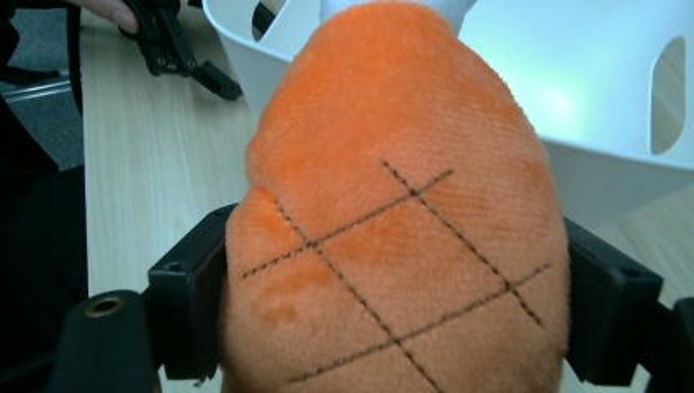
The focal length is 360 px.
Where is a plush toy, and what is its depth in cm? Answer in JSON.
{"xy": [396, 293], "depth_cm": 5.5}
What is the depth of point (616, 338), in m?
0.063
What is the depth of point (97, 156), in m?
0.302
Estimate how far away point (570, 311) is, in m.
0.070
